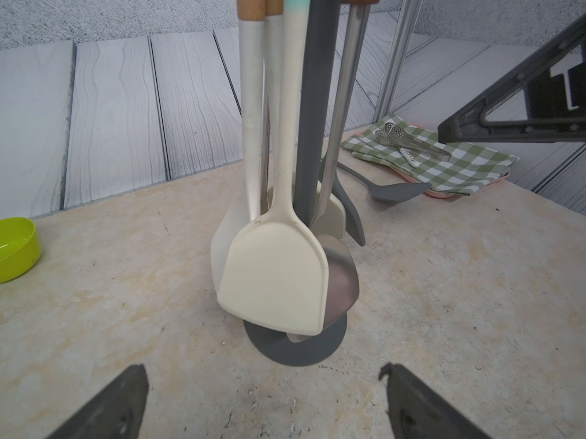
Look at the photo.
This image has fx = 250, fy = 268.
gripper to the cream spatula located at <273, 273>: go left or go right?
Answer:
right
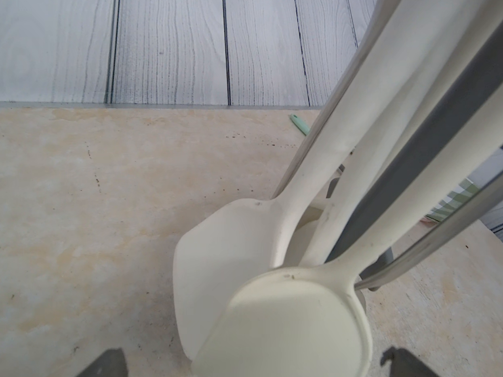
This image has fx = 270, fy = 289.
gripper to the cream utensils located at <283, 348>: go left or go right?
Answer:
right
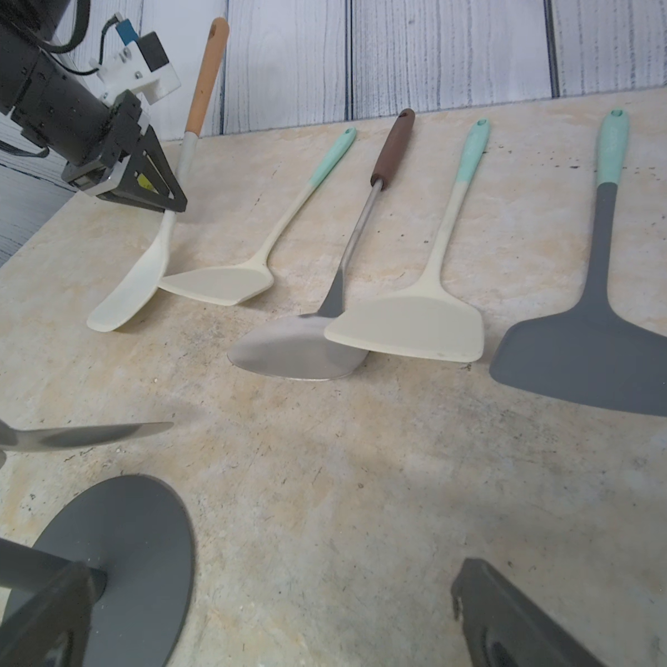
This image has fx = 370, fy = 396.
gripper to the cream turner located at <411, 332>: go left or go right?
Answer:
right
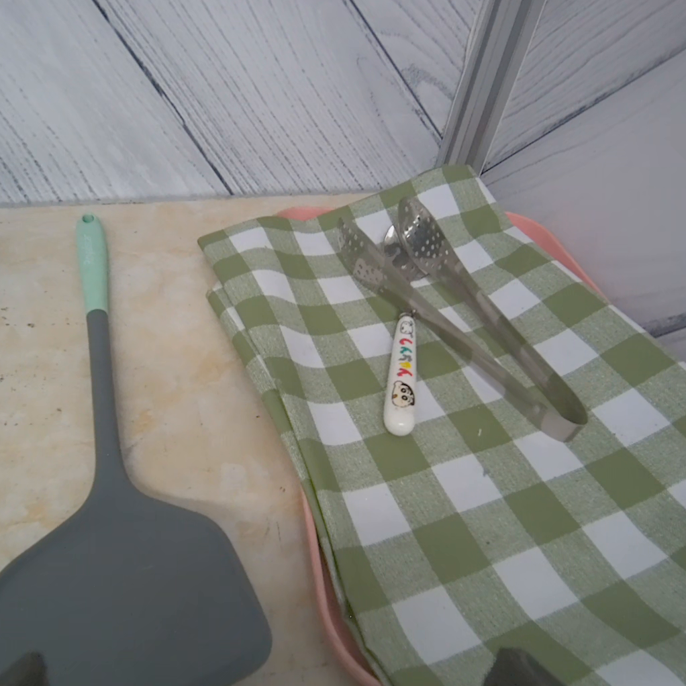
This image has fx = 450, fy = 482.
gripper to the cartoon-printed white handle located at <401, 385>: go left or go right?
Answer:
right
